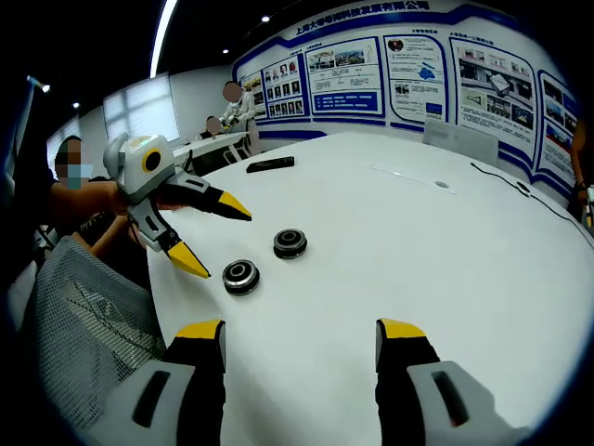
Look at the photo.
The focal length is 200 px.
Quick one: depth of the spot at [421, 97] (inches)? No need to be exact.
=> 53 in
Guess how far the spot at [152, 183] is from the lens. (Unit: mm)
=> 176 mm
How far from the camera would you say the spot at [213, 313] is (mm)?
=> 186 mm
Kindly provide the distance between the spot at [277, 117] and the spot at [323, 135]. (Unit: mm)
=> 1012 mm
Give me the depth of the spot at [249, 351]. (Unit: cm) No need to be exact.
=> 15 cm
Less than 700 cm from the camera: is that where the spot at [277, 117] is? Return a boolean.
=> True
